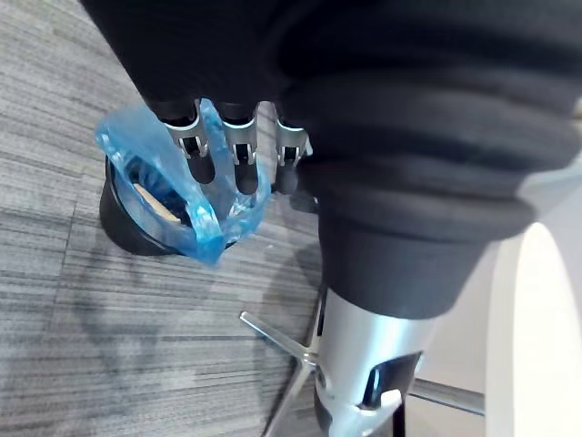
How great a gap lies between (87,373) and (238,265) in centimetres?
34.0

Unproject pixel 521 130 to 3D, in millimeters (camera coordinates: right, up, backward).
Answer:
(41, 18, -51)

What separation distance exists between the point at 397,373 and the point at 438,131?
6.0cm

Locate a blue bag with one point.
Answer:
(195, 219)

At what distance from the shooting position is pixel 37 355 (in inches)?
17.80

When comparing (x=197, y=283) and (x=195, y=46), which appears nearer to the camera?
(x=195, y=46)

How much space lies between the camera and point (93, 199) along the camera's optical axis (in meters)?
0.525

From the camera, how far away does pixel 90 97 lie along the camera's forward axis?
541 mm

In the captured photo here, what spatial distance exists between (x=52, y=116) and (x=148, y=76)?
0.610m

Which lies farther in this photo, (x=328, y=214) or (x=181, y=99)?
(x=181, y=99)

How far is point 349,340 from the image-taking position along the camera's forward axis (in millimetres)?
71

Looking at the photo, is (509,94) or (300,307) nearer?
(509,94)

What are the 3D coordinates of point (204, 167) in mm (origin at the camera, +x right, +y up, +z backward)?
(-55, 35, -161)

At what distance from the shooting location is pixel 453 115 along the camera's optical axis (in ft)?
0.163

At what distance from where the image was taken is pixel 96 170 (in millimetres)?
533

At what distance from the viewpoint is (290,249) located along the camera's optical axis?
786mm

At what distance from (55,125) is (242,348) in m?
0.591

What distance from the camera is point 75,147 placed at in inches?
20.38
